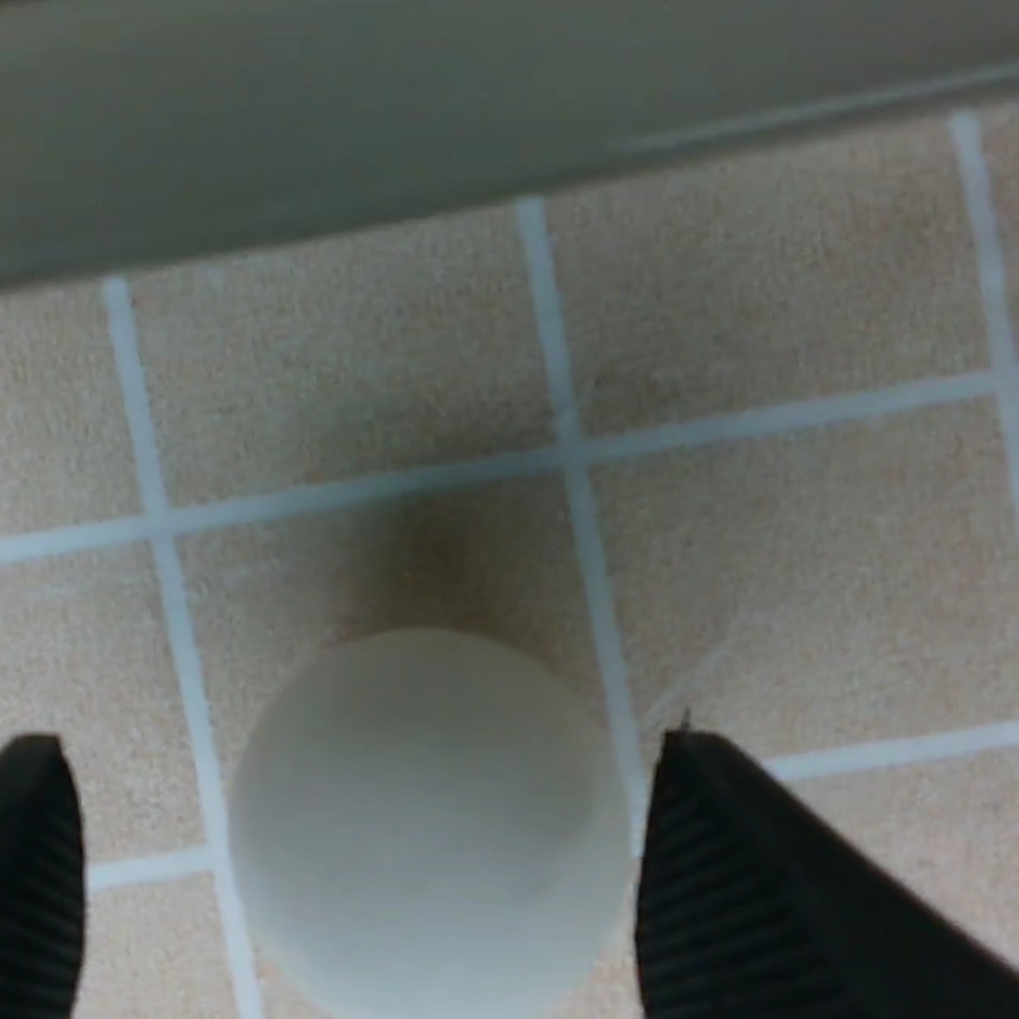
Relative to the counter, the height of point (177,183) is 0.089 metres.
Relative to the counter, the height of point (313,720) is 0.024 metres.
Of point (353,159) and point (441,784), point (353,159) is higher.
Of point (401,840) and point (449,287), point (401,840) is higher.
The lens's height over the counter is 0.161 metres.
